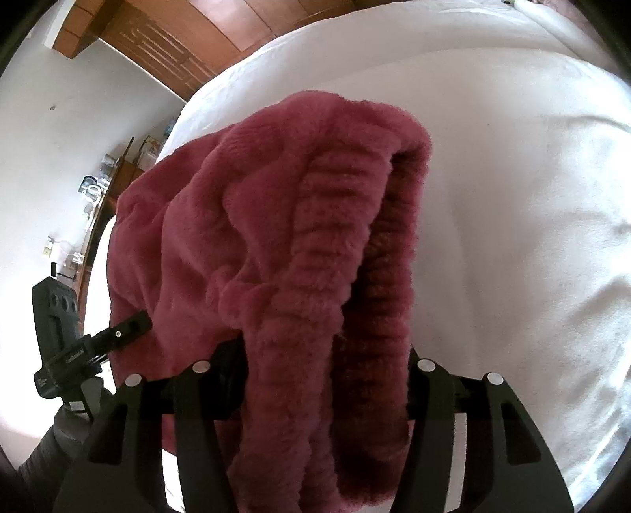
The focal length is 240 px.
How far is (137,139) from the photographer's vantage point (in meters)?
2.112

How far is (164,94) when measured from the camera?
248.6cm

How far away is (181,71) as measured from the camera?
7.411 feet

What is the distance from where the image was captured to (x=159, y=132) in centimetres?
246.5

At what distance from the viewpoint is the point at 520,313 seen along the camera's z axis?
98mm

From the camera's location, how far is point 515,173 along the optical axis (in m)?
0.120

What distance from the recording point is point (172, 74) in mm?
2287

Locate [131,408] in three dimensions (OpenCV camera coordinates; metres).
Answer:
(-0.058, 0.047, 0.050)

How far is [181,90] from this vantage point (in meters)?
2.616

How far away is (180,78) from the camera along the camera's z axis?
2380 millimetres
